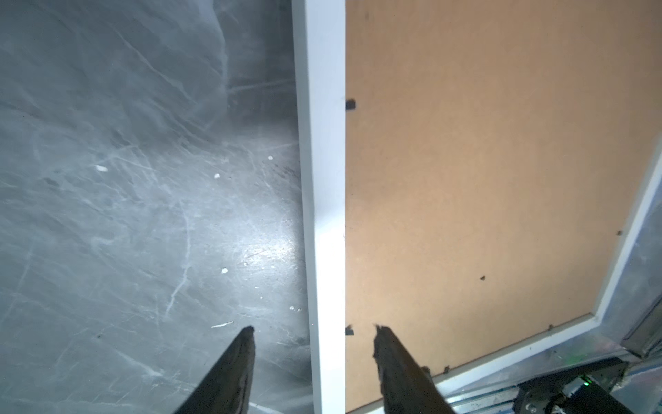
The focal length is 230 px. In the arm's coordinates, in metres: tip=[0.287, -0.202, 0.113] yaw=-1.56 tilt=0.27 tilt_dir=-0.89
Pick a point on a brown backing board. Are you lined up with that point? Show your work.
Brown backing board: pixel (504, 124)
Spot straight below the gripper: (289, 237)
Offset right in the image: about 0.188 m
Offset up in the image: about 0.085 m
Image right, in the arm's axes = (cos(yaw), sin(yaw)) = (cos(-1.56), sin(-1.56)) = (0.011, -1.000)
Image up, in the arm's axes = (-sin(yaw), cos(yaw)) = (1.000, 0.011)
Move = offset right * image right + offset up * image up = 0.188 * (0.011, -1.000) + 0.085 * (1.000, 0.011) = (0.087, -0.187) m
Goal = tip + move = (0.287, -0.202) + (0.087, -0.187) = (0.374, -0.389) m
Distance to move = sqrt(0.087^2 + (-0.187)^2) = 0.206 m
Lined up (within 0.02 m)? 0.206 >= 0.02, so no
